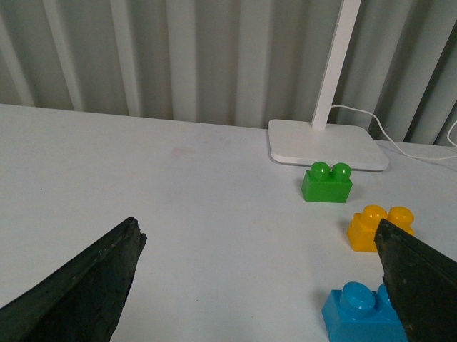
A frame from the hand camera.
Query: Give the horizontal offset in the image from the fingertips to the block at (324, 185). (in cm)
Result: Right 13.7 centimeters
Query: would 40 centimeters of forward travel leave the gripper short of the block at (324, 185)
Answer yes or no.
Result: No
